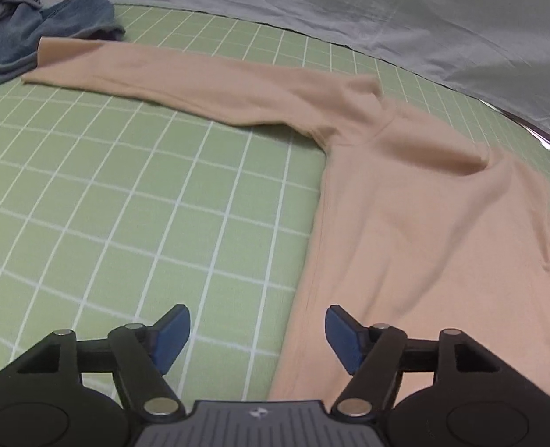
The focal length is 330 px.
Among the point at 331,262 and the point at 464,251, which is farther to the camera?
the point at 464,251

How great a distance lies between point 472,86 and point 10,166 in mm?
706

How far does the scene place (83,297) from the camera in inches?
7.27

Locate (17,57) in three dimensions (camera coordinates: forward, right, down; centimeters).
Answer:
(28.2, -32.9, -22.0)

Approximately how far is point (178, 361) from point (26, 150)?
23.9 centimetres

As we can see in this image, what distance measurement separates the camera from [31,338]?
15.9 centimetres

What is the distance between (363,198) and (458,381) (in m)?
0.235

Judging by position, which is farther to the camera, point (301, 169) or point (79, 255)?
point (301, 169)

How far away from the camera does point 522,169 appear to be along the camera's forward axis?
15.68 inches

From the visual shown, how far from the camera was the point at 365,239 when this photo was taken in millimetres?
262

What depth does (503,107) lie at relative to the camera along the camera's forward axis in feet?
1.687

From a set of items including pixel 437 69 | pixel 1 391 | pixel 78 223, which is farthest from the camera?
pixel 437 69

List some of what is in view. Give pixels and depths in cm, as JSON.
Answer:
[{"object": "peach long-sleeved shirt", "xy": [424, 231], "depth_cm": 27.6}, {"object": "green grid mat", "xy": [83, 200], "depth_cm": 22.3}]

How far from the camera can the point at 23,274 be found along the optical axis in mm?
179

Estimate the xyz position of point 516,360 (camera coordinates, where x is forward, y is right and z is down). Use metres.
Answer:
(0.222, 0.227, 0.124)

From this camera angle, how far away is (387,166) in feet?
1.044

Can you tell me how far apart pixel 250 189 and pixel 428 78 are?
1.437 feet

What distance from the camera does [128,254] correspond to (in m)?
0.209
